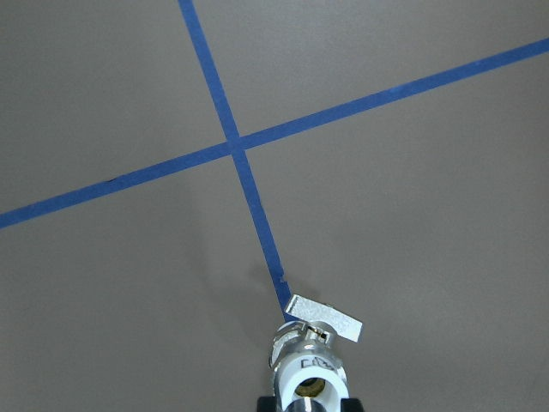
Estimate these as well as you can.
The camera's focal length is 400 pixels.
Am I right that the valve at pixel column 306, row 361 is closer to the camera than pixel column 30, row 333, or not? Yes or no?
Yes

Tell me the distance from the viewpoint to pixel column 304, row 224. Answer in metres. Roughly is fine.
It's roughly 0.29 metres from the lens.

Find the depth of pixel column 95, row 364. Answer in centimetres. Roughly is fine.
Maybe 28 centimetres.

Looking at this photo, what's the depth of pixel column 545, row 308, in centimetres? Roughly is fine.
Looks like 29 centimetres.

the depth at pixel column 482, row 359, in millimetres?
Maybe 290 millimetres.

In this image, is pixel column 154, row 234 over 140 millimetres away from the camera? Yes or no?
Yes

